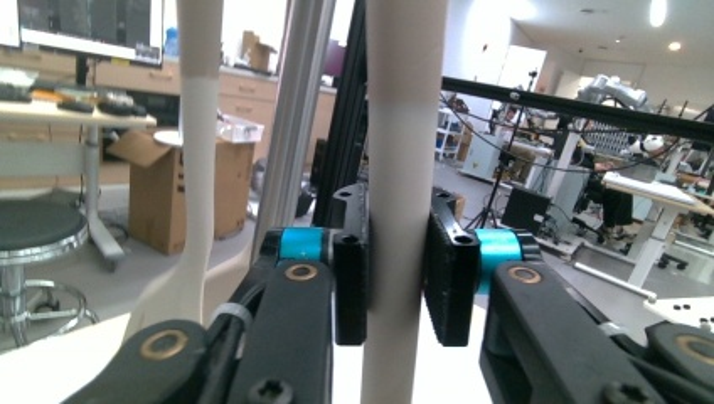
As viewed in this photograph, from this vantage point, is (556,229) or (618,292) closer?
(618,292)

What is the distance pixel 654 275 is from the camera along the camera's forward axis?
9.717 feet

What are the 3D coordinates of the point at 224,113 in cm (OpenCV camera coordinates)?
(-96.2, -64.1, 265.1)

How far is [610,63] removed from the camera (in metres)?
4.249

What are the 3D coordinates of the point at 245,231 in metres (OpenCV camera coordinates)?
(-0.639, 0.169, 2.083)

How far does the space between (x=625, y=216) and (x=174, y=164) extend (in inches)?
142.81

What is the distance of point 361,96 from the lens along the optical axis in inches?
50.28

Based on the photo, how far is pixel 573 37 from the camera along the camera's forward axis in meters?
4.305

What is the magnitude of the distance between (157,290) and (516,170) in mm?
4044

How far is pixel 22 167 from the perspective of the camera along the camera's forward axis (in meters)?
1.479

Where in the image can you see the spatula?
(197, 127)

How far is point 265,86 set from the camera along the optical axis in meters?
2.842

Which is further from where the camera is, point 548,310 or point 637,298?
point 637,298

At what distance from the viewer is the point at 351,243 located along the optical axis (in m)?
0.080

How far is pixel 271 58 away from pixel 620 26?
393.9 cm

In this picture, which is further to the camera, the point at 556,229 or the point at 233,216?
the point at 556,229

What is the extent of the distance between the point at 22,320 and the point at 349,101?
1.160 m

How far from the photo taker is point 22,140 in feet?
4.866
